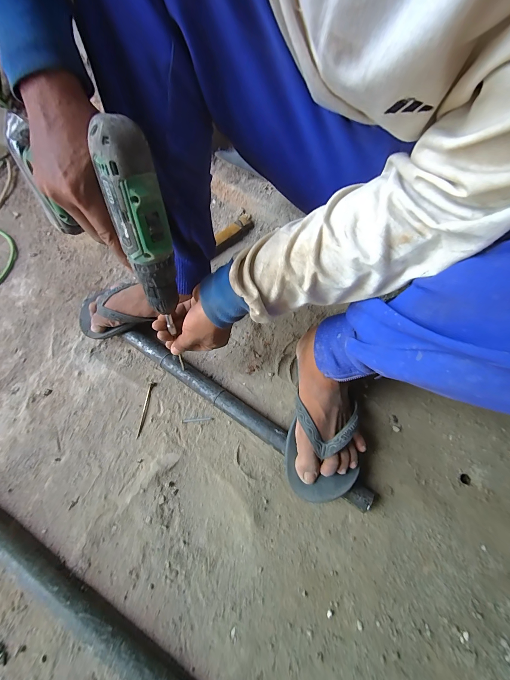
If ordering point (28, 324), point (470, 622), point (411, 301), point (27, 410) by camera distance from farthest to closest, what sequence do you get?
point (28, 324) → point (27, 410) → point (470, 622) → point (411, 301)

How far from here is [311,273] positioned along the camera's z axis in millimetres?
275

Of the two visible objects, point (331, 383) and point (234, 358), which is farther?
point (234, 358)

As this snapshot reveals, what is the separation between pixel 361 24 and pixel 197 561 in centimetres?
54.0

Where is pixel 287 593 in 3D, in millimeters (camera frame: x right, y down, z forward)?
(41, 323, 349)

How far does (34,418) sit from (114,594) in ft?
0.979

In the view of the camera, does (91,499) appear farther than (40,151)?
Yes

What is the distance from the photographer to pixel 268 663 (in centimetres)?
32.1

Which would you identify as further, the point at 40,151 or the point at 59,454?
the point at 59,454

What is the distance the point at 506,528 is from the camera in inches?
14.29

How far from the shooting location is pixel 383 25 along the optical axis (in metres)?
0.149

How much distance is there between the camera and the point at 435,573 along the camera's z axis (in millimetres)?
347

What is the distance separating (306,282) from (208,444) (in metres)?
0.296

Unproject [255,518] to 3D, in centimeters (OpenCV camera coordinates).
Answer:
(0.1, 24.9, 38.0)

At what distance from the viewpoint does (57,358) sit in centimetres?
51.8

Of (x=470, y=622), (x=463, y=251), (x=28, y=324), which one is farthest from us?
(x=28, y=324)

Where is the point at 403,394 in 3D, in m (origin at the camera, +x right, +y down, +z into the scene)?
(0.249, 0.090, 0.457)

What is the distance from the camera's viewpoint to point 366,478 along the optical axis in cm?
39.5

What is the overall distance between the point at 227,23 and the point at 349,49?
0.177 meters

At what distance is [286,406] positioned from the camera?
1.468 feet

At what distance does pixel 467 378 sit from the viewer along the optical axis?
210mm

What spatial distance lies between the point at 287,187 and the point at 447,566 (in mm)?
550

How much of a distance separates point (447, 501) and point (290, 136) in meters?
0.521
